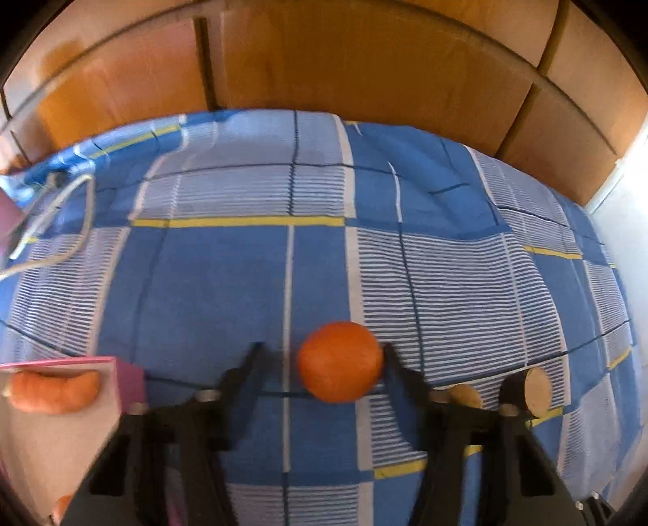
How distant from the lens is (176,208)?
0.161 m

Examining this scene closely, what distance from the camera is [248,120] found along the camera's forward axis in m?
0.207

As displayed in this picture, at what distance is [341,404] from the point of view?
11.8 centimetres

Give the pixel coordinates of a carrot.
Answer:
(53, 391)

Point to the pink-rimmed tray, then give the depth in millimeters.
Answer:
(122, 376), 85 millimeters

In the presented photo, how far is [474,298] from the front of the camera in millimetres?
153

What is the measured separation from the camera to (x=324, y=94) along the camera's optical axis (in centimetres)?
21.1

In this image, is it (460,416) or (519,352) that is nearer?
(460,416)

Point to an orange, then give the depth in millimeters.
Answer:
(340,361), 98 millimeters

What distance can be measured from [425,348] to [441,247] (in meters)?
0.079

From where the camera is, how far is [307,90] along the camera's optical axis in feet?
0.676

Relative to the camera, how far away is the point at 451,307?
149mm

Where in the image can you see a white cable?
(63, 195)

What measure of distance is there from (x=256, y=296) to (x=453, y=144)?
0.857 ft

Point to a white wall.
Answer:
(624, 202)

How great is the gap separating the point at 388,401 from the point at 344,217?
121 mm

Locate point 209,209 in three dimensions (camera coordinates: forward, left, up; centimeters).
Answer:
(16.3, 8.1, 5.2)

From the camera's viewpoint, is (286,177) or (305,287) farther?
(286,177)

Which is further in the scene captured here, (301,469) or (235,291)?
(235,291)

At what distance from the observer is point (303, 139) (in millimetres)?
190

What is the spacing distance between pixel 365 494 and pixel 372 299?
0.375ft

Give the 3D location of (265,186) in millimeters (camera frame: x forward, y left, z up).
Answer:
(169, 41, 70)
